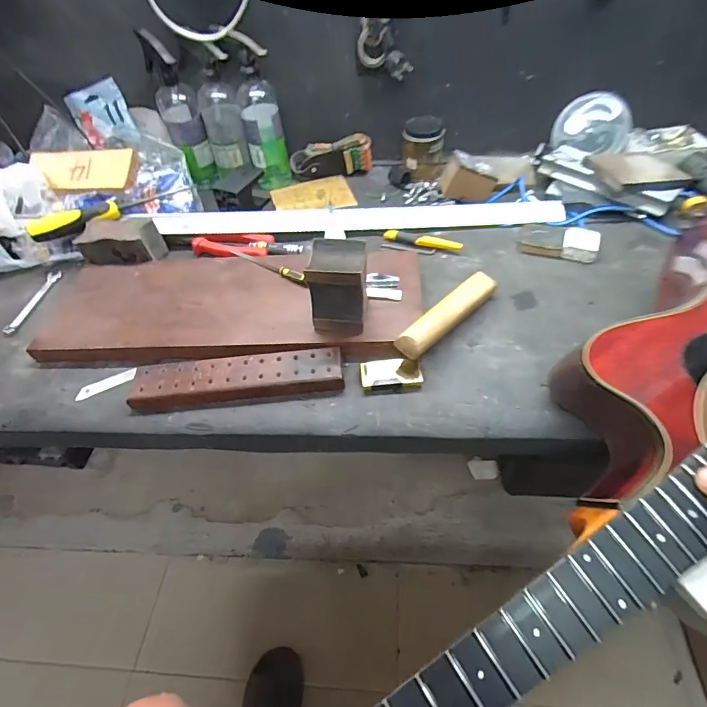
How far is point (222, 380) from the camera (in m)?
0.481
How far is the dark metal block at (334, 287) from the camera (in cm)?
48.6
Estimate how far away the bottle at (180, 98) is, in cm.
72.6
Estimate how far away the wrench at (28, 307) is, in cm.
62.3
